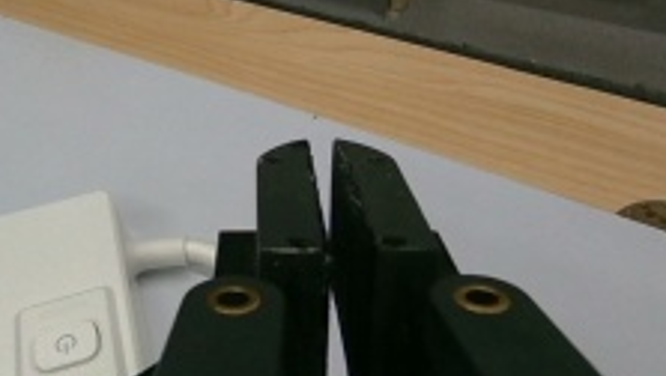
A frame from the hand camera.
The power button at <61, 344> lies at roughly 18.0 centimetres from the camera.
The surface at <643, 25> lies at roughly 139.6 centimetres from the camera.
The surface at <180, 261> lies at roughly 22.2 centimetres from the camera.
The surface at <243, 94> lies at roughly 29.8 centimetres from the camera.
The surface at <106, 117> lies at roughly 28.7 centimetres from the camera.
The surface at <109, 99> lies at roughly 29.6 centimetres from the camera.
